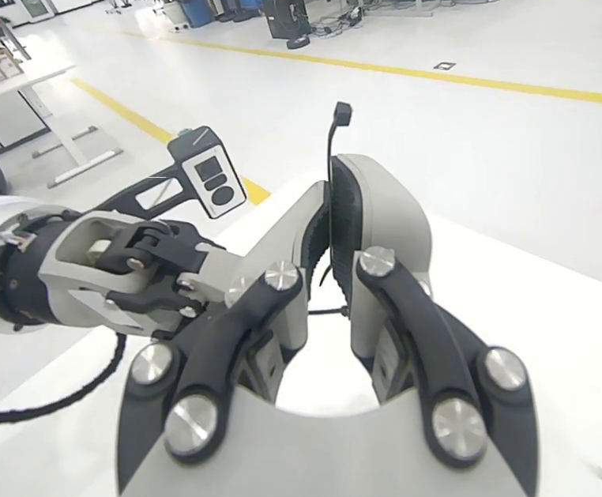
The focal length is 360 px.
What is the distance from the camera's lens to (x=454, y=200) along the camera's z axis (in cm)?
141.3

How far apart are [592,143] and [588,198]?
370 mm

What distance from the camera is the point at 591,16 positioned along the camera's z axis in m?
2.097

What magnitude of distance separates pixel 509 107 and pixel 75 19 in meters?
7.129

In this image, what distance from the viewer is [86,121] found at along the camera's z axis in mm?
3133

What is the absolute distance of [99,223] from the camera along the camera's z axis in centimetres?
19.7

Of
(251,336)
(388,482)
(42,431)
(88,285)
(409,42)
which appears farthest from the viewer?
(409,42)

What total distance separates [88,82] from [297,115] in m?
3.257

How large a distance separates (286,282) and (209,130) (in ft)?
0.655

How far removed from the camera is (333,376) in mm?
405

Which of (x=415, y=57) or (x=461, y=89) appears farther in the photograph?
(x=415, y=57)

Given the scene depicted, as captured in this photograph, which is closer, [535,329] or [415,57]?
[535,329]

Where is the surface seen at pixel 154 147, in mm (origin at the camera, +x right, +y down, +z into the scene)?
(-1020, -728, 2455)

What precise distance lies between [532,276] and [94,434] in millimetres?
517

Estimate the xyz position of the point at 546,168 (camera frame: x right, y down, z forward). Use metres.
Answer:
(1.046, -0.339, 1.372)

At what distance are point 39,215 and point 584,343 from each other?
46.8 centimetres

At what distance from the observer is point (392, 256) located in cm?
9.0

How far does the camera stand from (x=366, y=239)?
0.098 meters

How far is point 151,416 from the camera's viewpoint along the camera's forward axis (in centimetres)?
7.3

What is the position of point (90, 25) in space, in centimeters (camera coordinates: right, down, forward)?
(-349.7, -372.0, 550.1)

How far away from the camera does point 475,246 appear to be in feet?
1.511

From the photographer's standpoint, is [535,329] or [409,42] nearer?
[535,329]

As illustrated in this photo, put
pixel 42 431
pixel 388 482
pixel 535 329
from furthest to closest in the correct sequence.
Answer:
pixel 42 431 > pixel 535 329 > pixel 388 482
